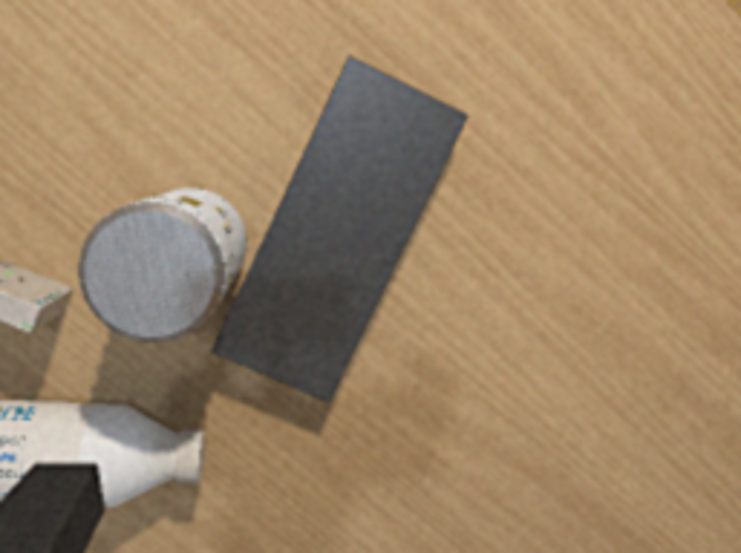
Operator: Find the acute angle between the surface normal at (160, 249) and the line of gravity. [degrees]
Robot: 0
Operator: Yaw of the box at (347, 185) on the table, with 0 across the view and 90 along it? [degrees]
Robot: 64
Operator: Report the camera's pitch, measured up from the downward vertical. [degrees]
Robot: 11
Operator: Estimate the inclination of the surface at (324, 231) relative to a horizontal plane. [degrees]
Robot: 0
